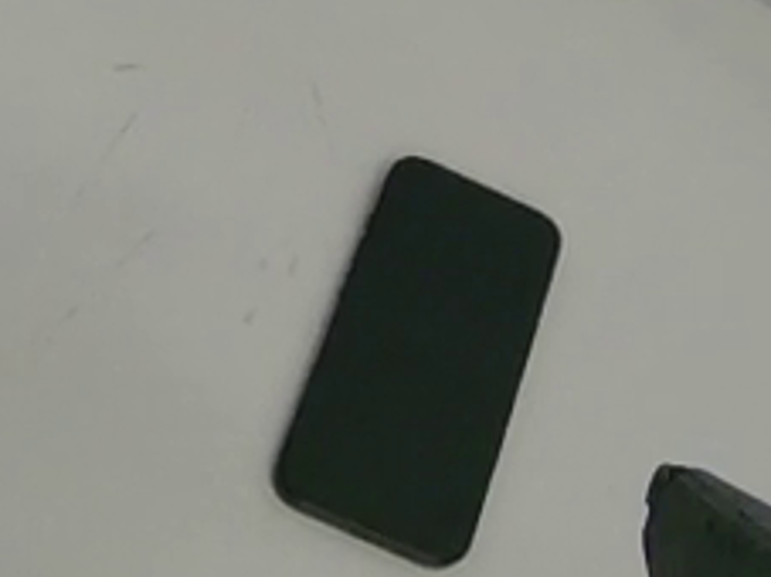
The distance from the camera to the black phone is 17.9 inches.
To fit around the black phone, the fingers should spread 2.8 inches.
